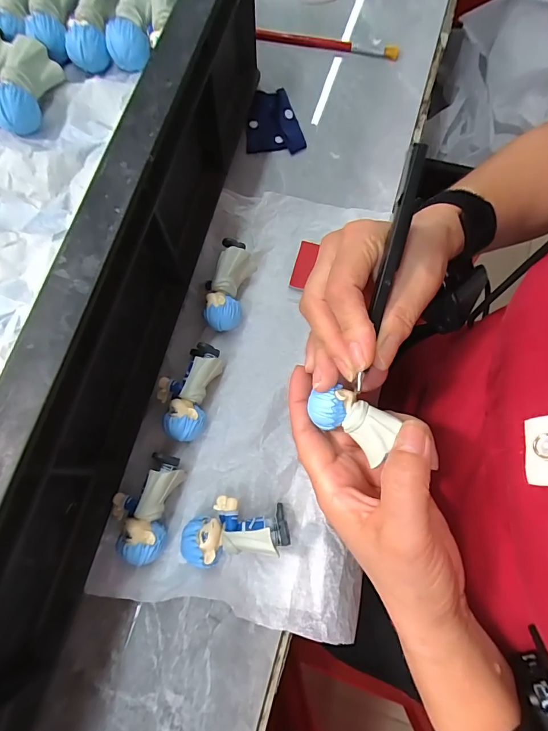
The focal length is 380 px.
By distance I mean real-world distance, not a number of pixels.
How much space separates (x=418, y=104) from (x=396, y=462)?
0.321 meters

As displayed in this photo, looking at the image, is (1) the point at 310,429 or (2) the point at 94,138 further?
(2) the point at 94,138

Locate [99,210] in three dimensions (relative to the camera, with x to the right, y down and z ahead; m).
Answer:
(-0.075, -0.066, 0.162)

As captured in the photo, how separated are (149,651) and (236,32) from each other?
1.401ft

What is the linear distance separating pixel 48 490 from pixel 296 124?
12.87 inches

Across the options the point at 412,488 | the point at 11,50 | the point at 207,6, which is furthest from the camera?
the point at 11,50

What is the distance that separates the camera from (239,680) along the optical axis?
0.209 m

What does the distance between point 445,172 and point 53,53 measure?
0.442 metres

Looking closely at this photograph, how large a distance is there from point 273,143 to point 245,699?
1.268 ft

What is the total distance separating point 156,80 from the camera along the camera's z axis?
0.607 ft

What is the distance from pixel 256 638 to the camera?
0.216 meters

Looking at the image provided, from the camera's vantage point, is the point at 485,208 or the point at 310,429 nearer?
the point at 310,429

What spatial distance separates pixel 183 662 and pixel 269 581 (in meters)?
0.063

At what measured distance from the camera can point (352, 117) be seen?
324 millimetres

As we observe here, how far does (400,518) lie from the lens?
16.5cm

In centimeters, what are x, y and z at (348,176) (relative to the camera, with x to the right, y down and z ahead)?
(6.2, -15.6, 31.4)

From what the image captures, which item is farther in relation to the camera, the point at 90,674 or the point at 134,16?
the point at 134,16

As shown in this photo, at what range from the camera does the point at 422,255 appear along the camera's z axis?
0.715 feet

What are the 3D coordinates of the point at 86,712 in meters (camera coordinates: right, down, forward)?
(-0.101, 0.188, 0.205)

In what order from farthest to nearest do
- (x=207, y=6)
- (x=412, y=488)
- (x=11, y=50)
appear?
1. (x=11, y=50)
2. (x=207, y=6)
3. (x=412, y=488)

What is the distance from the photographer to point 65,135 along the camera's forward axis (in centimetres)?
24.8

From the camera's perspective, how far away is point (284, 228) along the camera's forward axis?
0.985 ft

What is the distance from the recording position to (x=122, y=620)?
0.715 feet
